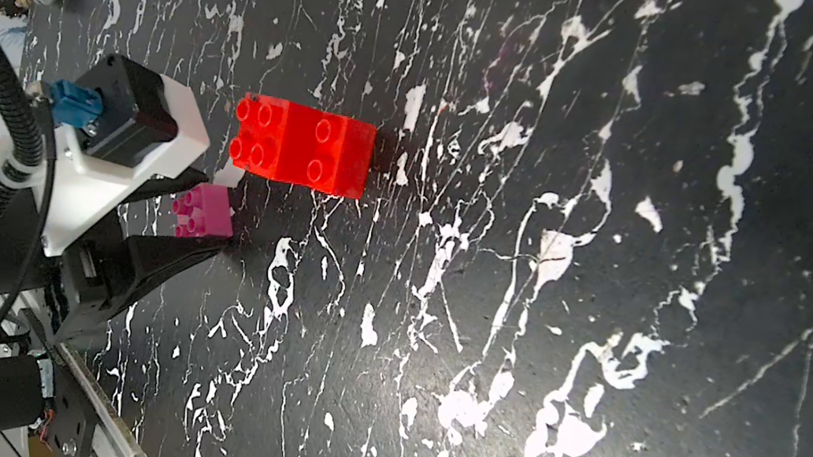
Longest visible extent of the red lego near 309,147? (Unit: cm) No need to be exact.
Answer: Approx. 6 centimetres.
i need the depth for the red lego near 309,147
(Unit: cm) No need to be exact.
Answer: Approx. 23 centimetres.
